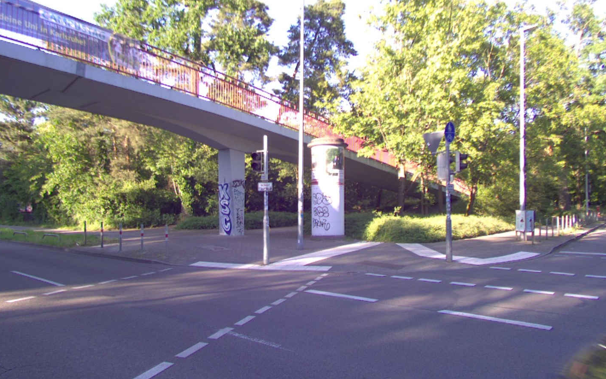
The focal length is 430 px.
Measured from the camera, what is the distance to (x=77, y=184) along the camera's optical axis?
26.3 m

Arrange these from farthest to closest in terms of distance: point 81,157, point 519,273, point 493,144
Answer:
point 81,157, point 493,144, point 519,273

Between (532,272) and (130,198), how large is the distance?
71.3 feet

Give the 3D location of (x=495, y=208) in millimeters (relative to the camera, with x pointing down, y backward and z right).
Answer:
(1531, -35537, 15519)

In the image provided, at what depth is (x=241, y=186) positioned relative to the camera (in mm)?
19561

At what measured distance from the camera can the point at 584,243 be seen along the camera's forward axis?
18807mm

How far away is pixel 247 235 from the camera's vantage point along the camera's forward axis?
66.7 ft

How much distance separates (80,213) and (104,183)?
7.83 feet

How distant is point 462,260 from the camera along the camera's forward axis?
12988 millimetres

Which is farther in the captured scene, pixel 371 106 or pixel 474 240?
pixel 371 106

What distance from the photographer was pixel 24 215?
33.8 m

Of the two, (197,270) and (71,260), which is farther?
(71,260)

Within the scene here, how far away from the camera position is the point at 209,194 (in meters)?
34.1

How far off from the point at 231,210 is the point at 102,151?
46.5 ft

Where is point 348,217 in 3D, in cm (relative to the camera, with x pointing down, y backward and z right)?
(127, -2024, 213)

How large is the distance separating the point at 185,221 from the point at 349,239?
528 inches

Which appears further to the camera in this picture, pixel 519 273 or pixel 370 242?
pixel 370 242

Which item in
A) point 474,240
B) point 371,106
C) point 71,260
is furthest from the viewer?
point 371,106

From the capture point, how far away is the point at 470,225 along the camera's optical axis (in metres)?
20.6

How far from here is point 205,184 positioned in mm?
30574

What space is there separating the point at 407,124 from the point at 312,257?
27.4ft

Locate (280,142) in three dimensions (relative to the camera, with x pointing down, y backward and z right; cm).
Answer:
(-220, -2029, -109)

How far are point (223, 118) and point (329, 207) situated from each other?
5443 mm
